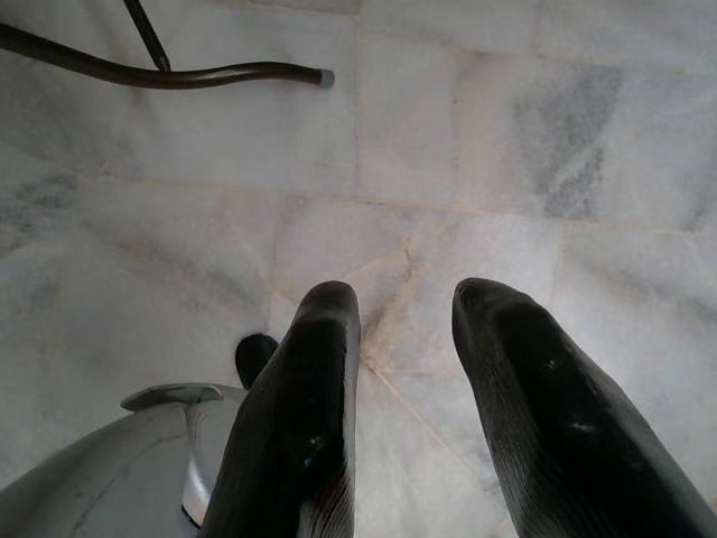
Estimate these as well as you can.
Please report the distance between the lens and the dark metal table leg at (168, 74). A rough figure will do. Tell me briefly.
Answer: Around 0.55 metres.
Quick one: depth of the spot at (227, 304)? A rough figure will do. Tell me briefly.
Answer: About 0.66 metres from the camera.
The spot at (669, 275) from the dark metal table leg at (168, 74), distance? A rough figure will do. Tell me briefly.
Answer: Close to 0.76 metres.
